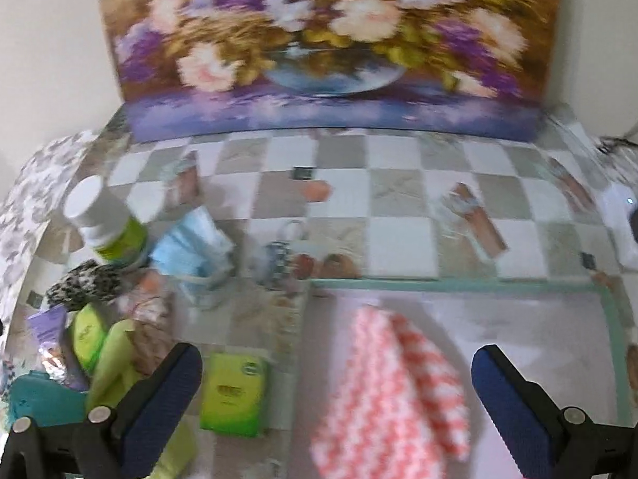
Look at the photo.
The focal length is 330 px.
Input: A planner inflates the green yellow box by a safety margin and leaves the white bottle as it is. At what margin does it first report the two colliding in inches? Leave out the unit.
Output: 6
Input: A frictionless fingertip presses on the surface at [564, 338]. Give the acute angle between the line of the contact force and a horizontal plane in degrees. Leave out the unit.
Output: 89
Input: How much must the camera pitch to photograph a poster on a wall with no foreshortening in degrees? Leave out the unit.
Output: 57
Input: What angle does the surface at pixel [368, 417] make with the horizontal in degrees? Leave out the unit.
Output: 14
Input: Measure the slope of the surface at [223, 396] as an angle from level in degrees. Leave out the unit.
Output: 0
